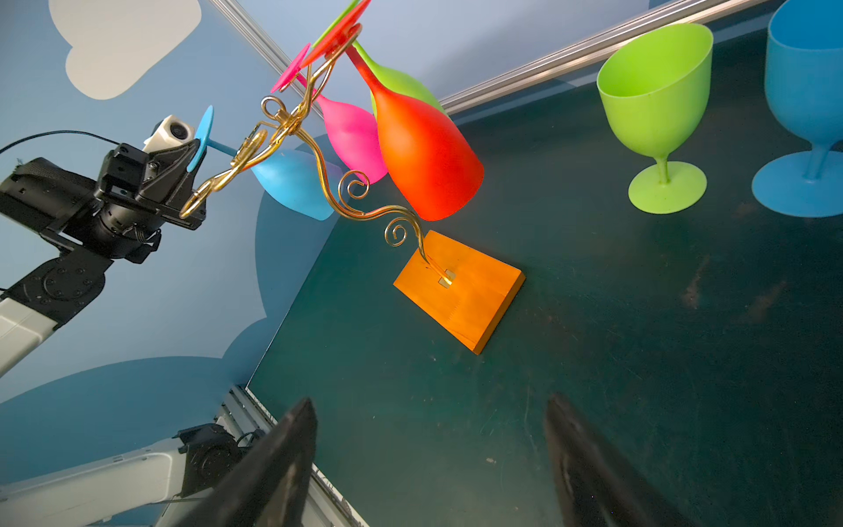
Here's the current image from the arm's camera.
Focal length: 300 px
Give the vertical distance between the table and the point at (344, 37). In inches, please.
13.2 inches

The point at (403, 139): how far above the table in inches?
10.0 inches

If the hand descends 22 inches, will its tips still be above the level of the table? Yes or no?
no

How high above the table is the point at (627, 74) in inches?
5.6 inches

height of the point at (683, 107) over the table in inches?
5.2 inches

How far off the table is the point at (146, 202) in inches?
14.2 inches

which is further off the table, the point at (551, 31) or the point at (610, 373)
the point at (551, 31)

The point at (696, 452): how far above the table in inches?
0.0 inches

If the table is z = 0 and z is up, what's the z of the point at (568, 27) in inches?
3.6 inches

